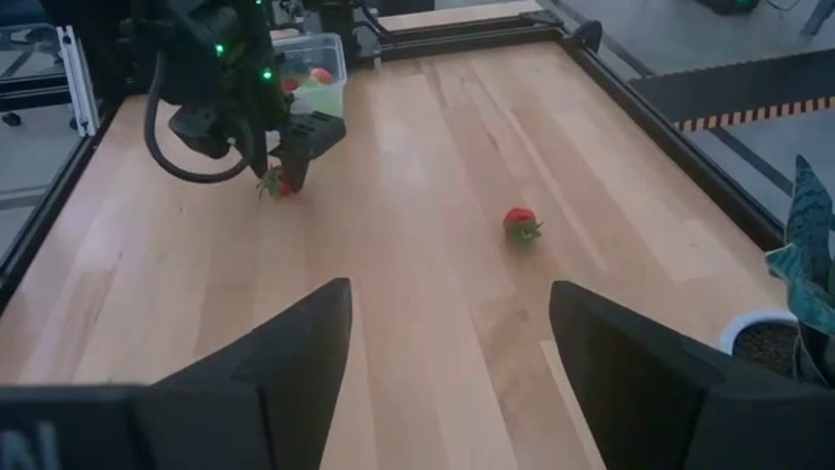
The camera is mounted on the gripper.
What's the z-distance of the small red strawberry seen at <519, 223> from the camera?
Around 412 mm.
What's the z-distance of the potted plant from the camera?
Around 143 mm.
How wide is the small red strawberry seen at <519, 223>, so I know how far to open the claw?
34 mm
